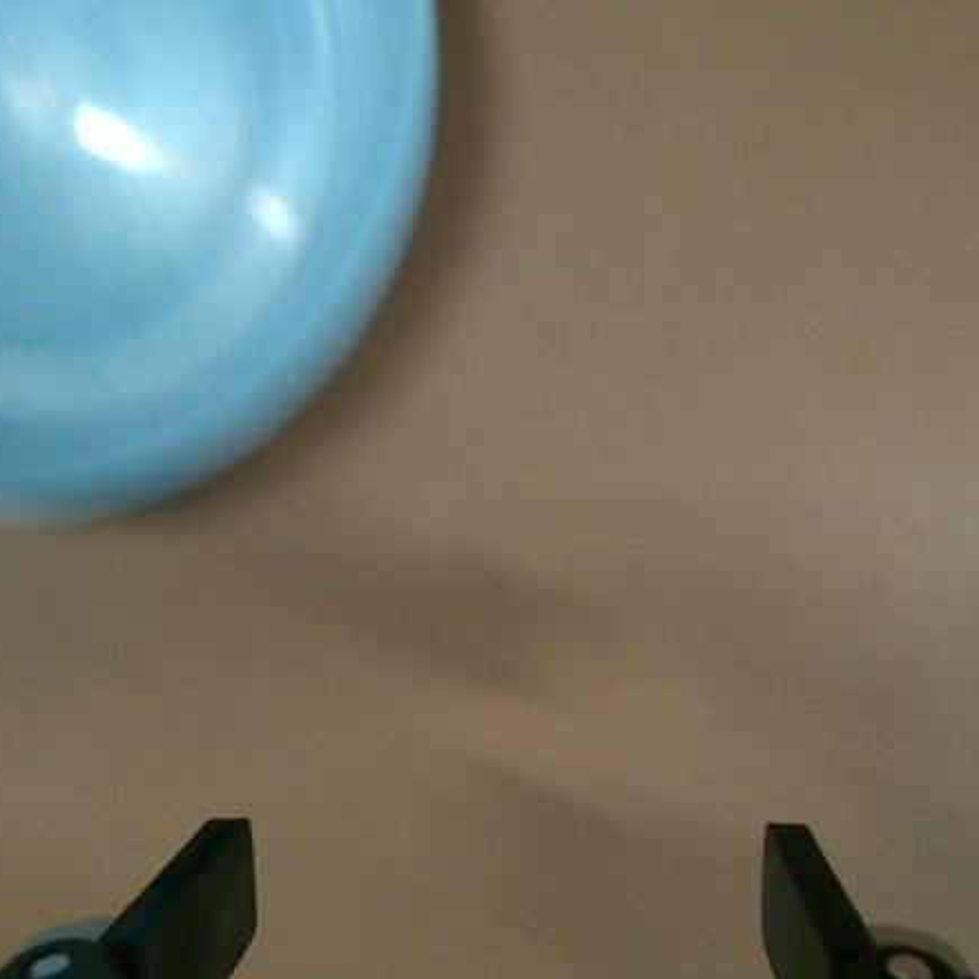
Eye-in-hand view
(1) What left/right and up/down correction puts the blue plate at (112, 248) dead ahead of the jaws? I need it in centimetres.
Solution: left by 9.8, up by 12.9
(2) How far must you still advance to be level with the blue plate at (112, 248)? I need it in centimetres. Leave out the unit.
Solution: 5.4
